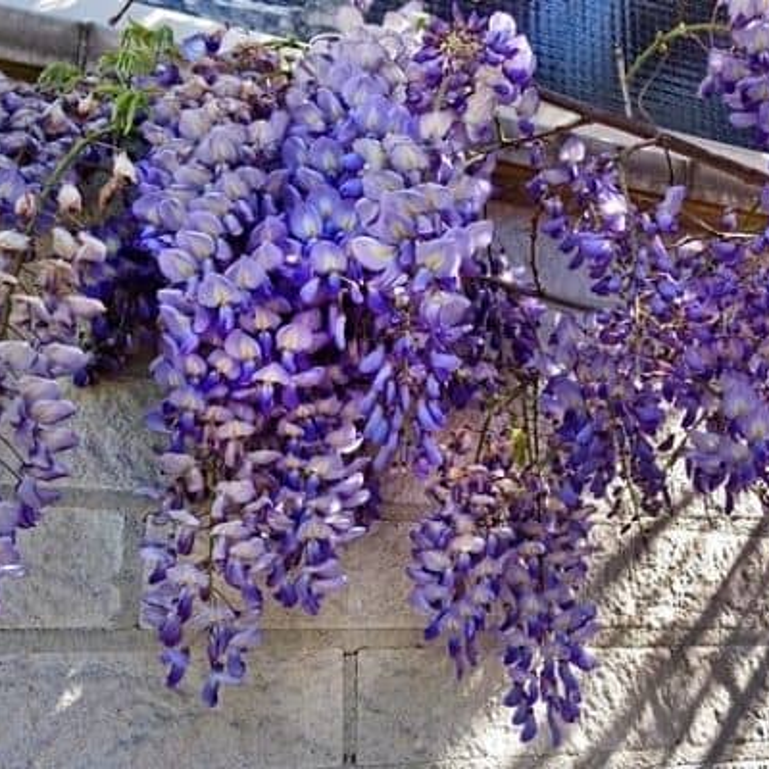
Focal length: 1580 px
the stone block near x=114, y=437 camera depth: 110.6cm.
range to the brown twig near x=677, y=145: 120.6cm.
